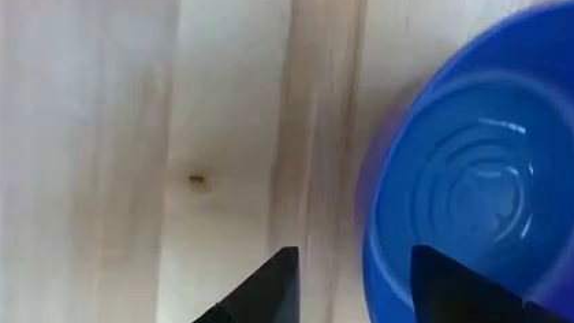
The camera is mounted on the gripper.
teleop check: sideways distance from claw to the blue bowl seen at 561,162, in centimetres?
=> Right by 7 centimetres.
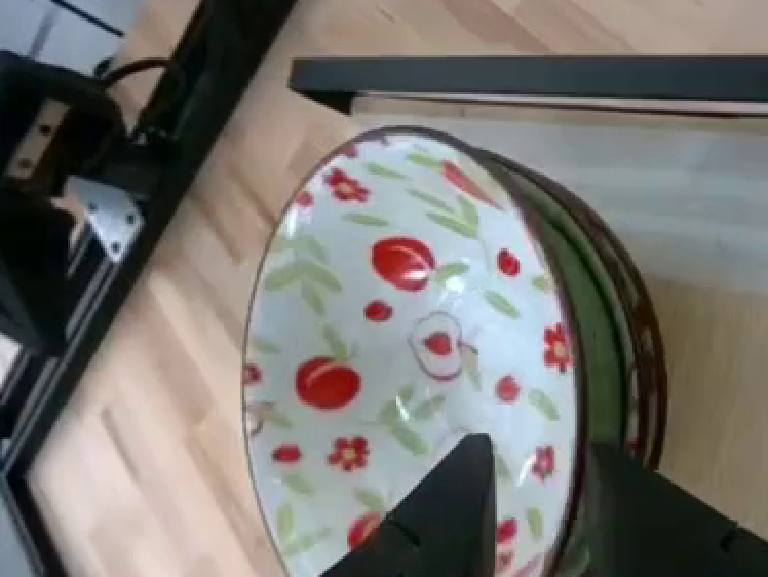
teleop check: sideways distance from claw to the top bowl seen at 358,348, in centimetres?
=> Left by 5 centimetres.
